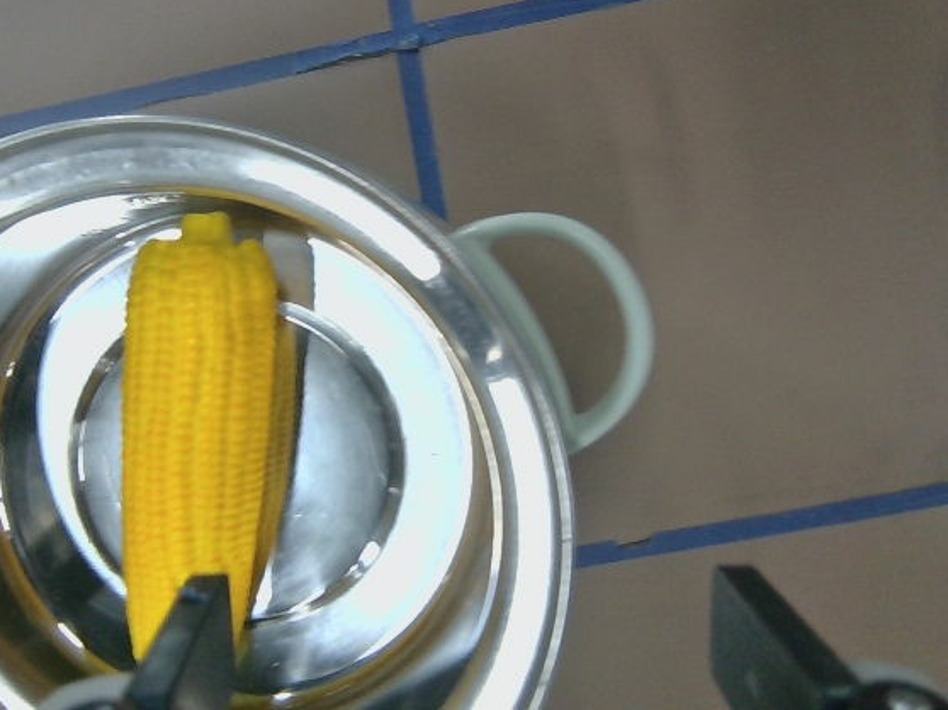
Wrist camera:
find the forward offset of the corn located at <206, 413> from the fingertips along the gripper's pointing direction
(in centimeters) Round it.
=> approx. 10 centimeters
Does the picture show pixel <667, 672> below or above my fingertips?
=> below
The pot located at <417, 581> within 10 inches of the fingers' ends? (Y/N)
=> Y
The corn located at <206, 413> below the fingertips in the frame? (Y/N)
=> N
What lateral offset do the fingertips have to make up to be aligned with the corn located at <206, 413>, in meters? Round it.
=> left 0.08 meters
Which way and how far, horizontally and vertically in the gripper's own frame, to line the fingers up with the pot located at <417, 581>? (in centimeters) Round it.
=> left 1 centimeter, down 6 centimeters
